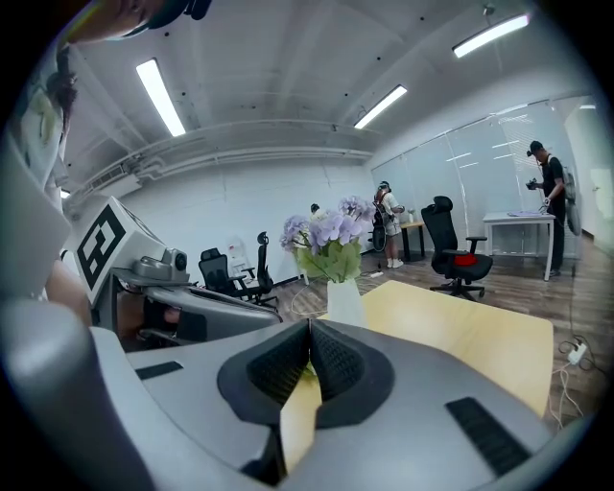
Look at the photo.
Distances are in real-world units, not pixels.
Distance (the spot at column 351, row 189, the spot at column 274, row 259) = 284 centimeters
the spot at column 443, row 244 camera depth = 118 centimeters
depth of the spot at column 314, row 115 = 288 centimeters
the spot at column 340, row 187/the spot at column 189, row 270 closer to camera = The spot at column 189, row 270
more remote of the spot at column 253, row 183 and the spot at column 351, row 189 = The spot at column 351, row 189
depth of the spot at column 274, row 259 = 319 centimeters
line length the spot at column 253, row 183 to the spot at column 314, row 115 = 229 centimeters
